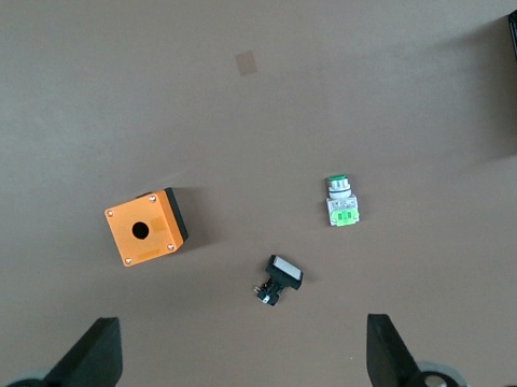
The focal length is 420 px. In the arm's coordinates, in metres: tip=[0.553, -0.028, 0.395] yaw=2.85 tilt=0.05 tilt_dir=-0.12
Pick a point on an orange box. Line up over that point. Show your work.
Orange box: at (148, 228)
Where the gripper would land: (281, 184)
Gap right in the image ≈ -0.166 m
Gap up in the image ≈ -0.045 m
Image right, in the arm's axes = (cos(yaw), sin(yaw)) = (cos(2.85), sin(2.85)) = (-0.958, 0.287)
Image up, in the arm's axes = (-sin(yaw), cos(yaw)) = (-0.287, -0.958)
Move = gap right · image right + gap up · image up = -0.166 · (-0.958, 0.287) + (-0.045) · (-0.287, -0.958) = (0.172, -0.005) m
Target = tip + move = (0.553, -0.028) + (0.172, -0.005) = (0.725, -0.033) m
Length of the move = √(0.172² + (-0.005)²) = 0.172 m
Lined up to begin with (within 0.02 m)? 0.172 ≥ 0.02, so no
